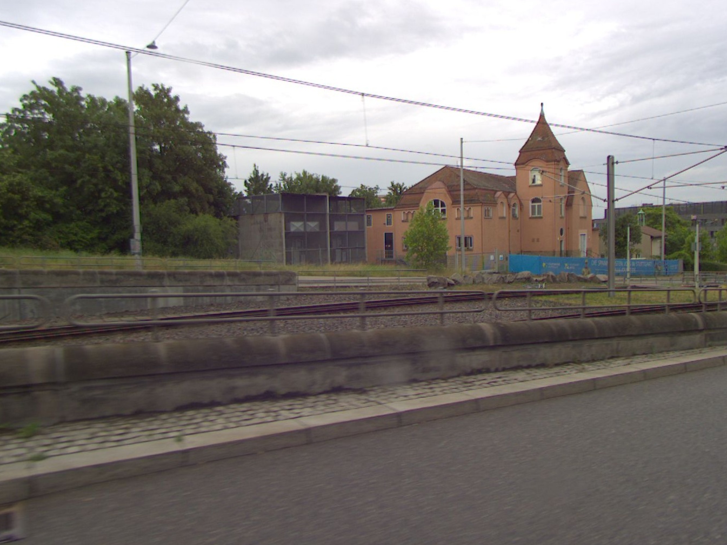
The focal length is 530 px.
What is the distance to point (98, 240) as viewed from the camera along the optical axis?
39.8m

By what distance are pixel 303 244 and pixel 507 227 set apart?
26.6m

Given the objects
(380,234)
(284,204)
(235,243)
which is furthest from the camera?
(380,234)

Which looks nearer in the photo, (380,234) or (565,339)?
(565,339)

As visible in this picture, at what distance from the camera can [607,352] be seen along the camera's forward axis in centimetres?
808

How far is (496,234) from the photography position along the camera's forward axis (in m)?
62.0

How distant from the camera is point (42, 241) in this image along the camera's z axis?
37.5 meters

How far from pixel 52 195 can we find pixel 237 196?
17508 millimetres

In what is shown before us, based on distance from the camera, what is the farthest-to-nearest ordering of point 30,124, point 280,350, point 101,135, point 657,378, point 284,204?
1. point 284,204
2. point 30,124
3. point 101,135
4. point 657,378
5. point 280,350

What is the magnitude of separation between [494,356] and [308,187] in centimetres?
5790

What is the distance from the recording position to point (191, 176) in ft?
147

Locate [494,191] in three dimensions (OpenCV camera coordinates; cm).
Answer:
(1507, -900, 6193)

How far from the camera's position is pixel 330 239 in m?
56.7

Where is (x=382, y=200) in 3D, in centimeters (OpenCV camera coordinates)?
(281, -1038, 7985)

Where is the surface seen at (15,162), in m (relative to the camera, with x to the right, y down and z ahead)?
(-28.10, -8.54, 41.98)

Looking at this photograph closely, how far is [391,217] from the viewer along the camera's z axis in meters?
64.9

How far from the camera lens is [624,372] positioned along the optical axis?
7.19 meters

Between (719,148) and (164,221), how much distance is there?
35363 millimetres

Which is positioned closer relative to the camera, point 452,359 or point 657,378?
point 452,359

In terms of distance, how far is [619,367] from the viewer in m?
7.09

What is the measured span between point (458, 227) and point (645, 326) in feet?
170

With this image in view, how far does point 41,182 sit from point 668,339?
42144mm
